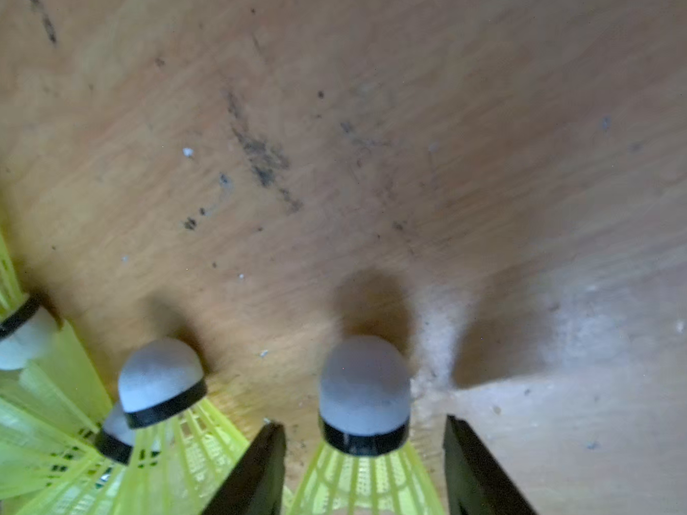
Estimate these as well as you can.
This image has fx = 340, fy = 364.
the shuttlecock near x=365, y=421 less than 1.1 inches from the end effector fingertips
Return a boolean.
True
